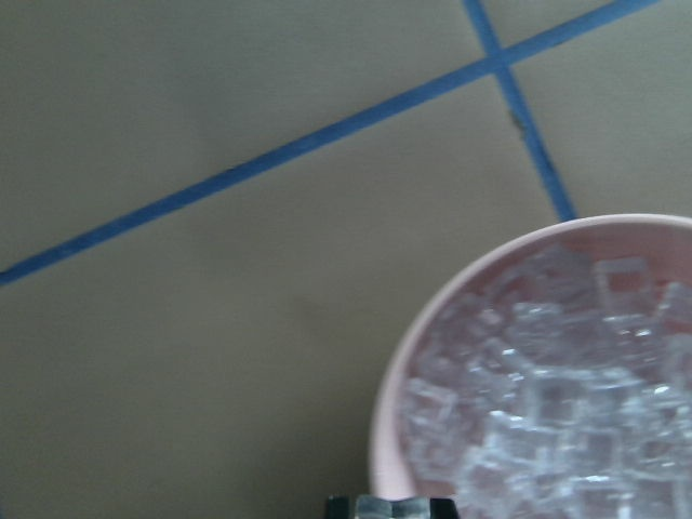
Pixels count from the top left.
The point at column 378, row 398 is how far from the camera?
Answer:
Looks like 0.296 m.
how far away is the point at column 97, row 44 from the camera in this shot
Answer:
I'd estimate 0.317 m.
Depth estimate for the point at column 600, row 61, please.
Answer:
0.286 m or so.
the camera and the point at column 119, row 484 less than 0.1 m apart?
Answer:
Nope.
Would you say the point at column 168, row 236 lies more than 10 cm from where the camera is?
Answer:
Yep.
